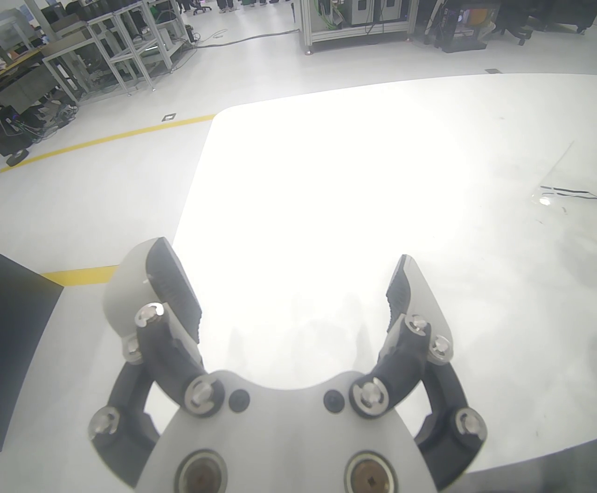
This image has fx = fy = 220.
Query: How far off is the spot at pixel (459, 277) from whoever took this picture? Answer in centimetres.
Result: Approximately 21.2 centimetres.
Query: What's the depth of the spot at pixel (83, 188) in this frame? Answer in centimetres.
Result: Approximately 172.0 centimetres.
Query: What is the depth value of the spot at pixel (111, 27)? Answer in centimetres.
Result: Approximately 247.9 centimetres.
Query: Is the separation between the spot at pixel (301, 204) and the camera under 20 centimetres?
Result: No.
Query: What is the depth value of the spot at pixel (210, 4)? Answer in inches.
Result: Approximately 170.5 inches.
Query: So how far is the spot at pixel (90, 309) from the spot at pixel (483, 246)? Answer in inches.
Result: Approximately 61.4 inches.
